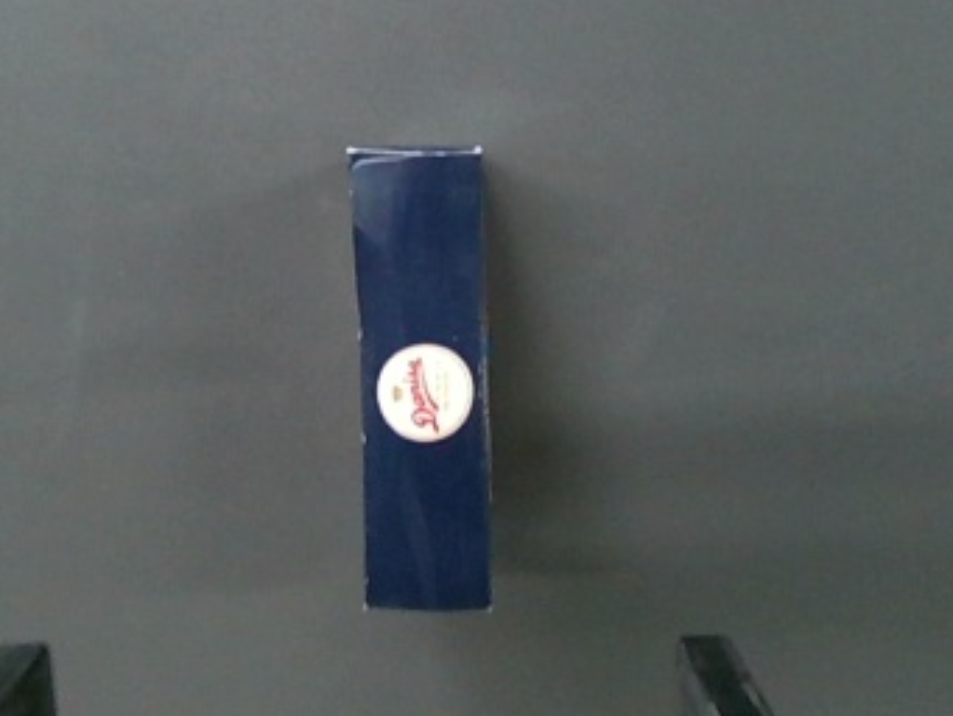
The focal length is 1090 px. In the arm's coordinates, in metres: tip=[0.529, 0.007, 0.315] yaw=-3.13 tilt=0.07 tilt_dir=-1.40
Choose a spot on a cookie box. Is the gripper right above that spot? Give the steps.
Cookie box: pixel (428, 418)
Going straight down, the gripper lands at: (401, 394)
Offset right in the picture ≈ 0.009 m
Offset up in the picture ≈ -0.008 m
Picture right, in the arm's axes = (cos(yaw), sin(yaw)) = (cos(-3.13), sin(-3.13)) = (-1.000, -0.012)
Picture up, in the arm's axes = (-sin(yaw), cos(yaw)) = (0.012, -1.000)
Move = offset right × picture right + offset up × picture up = 0.009 × (-1.000, -0.012) + (-0.008) × (0.012, -1.000) = (-0.009, 0.008) m
Goal = tip + move = (0.529, 0.007) + (-0.009, 0.008) = (0.520, 0.015) m
Distance to move = √((-0.009)² + 0.008²) = 0.012 m
Lined up (within 0.02 m)? 0.012 < 0.02, so yes
